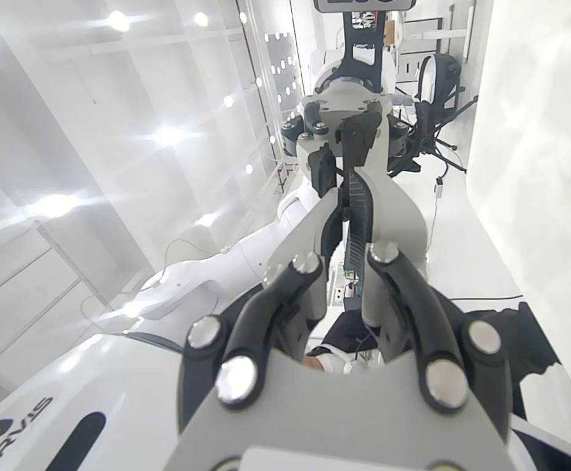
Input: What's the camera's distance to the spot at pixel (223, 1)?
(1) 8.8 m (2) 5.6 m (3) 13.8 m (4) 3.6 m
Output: (2)
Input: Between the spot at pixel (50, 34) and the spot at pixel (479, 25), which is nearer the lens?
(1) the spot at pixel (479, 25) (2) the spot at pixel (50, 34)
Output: (1)
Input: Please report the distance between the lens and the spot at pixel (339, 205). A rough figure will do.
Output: 0.1 m
